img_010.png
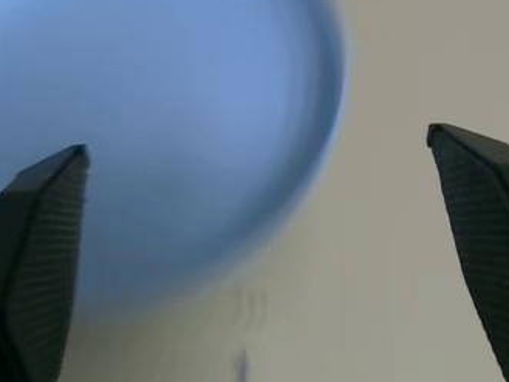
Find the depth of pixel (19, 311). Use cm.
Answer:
8.7
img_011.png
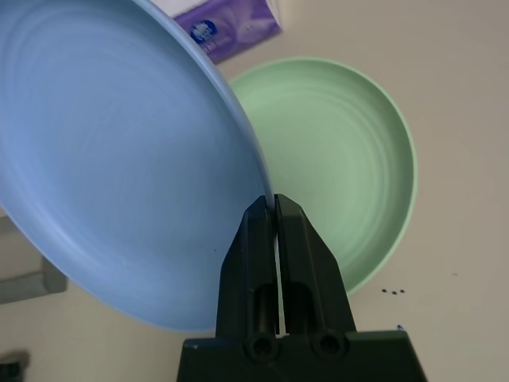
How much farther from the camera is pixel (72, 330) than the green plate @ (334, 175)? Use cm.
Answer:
7.3
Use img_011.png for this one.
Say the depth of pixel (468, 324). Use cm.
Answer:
18.9
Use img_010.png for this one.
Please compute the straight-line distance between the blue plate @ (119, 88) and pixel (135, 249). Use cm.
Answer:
7.5
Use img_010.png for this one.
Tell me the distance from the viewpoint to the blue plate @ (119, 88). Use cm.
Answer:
27.5
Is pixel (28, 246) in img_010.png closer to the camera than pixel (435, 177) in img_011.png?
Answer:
Yep
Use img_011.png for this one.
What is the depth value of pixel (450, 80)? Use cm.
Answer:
22.0
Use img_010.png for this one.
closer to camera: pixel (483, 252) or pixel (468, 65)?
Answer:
pixel (483, 252)
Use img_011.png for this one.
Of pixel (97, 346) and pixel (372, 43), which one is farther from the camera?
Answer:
pixel (97, 346)
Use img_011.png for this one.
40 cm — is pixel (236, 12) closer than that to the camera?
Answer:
Yep
